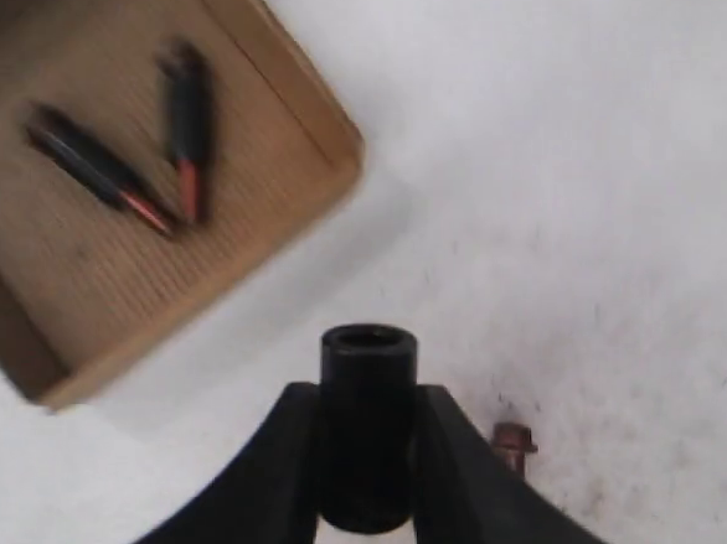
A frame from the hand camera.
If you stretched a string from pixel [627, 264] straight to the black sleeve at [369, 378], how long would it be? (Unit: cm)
15.5
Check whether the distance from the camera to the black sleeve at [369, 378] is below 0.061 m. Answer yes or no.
no
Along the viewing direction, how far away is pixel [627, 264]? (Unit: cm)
22.3
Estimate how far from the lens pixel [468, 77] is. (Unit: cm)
21.5
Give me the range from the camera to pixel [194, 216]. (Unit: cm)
21.2
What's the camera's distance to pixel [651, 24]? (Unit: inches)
8.5
